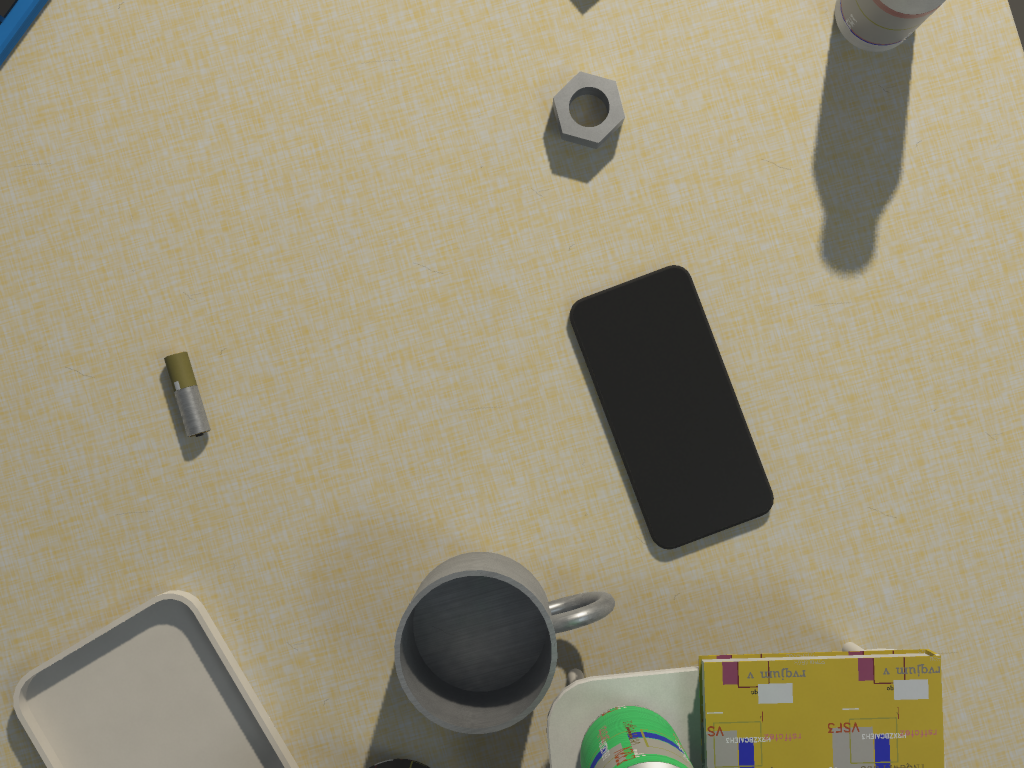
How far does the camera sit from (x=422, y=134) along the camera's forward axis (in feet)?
2.88

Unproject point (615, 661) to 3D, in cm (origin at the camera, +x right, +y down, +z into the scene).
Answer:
(6.3, 16.8, 87.0)

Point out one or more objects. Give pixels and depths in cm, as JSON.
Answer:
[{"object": "mug", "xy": [484, 641], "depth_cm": 86.6}, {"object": "nut", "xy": [598, 90], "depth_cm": 86.1}]

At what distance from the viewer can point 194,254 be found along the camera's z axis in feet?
2.87

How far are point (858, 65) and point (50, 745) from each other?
640 millimetres

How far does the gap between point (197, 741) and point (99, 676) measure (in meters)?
0.07

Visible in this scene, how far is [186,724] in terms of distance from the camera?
86.6 centimetres

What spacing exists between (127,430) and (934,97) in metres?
0.53

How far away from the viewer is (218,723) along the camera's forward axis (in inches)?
34.09

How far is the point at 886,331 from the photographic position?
2.869 ft

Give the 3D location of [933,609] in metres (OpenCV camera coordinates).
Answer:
(0.255, 0.137, 0.870)

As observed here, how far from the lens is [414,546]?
872 millimetres

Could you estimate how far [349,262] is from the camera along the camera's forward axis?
2.874 ft

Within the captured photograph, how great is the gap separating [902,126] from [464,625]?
0.40m

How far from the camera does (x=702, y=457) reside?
0.86 meters

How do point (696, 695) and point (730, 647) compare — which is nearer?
point (696, 695)

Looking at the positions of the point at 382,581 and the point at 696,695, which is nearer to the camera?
the point at 696,695
